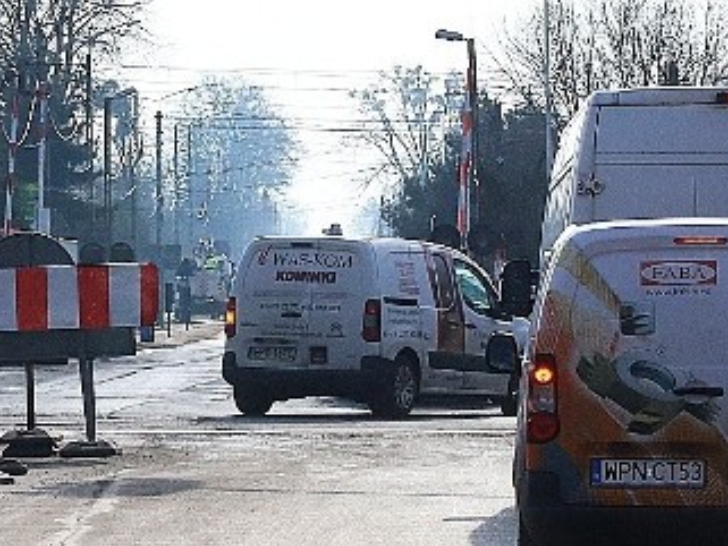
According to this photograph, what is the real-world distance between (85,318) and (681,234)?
10839mm

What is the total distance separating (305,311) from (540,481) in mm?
19299

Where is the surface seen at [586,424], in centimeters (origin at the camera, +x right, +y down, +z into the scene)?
(102, 70, 1334)

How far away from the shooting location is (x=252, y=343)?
3284cm

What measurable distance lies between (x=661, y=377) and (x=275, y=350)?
64.1 feet

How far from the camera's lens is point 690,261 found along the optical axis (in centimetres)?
1335

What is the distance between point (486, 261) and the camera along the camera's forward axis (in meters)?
80.4

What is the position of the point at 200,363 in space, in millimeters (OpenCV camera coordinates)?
(-3258, 1816, 57309)

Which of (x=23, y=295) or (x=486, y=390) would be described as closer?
(x=23, y=295)

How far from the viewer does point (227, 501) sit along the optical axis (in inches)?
781

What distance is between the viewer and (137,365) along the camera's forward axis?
55.9 meters

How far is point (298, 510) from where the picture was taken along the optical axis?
62.4 feet

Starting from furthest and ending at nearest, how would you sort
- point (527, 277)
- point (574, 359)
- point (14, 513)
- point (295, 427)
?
point (295, 427)
point (527, 277)
point (14, 513)
point (574, 359)

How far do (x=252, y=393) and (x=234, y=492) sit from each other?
12.2 metres

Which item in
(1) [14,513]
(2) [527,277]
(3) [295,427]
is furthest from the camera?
(3) [295,427]

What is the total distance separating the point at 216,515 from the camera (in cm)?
1861

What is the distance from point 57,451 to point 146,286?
1628 mm

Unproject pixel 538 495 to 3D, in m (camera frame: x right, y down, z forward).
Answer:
(0.80, 1.02, 13.34)

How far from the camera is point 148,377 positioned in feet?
158

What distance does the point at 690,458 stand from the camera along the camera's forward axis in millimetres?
13328

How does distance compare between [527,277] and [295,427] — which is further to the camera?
[295,427]

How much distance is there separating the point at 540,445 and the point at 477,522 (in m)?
4.76

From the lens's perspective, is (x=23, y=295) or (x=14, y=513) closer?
(x=14, y=513)
